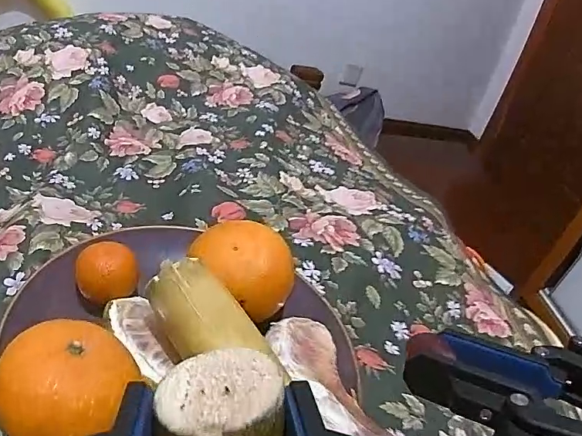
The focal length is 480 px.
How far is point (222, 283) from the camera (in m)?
0.235
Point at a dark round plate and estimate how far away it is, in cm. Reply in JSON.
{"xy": [34, 296], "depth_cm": 25.0}
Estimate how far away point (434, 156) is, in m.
2.005
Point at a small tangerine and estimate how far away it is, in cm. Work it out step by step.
Pixel: (106, 269)
Edge pixels: (76, 285), (136, 258)
Apparent size = sqrt((136 - 76)^2 + (285 - 258)^2) = 66 px
True size: about 3.7 cm
Distance from the camera = focal length * true size / apparent size = 480 * 3.7 / 66 = 26.9 cm
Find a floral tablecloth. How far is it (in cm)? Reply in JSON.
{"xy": [65, 140], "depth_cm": 44.2}
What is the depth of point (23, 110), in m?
0.470
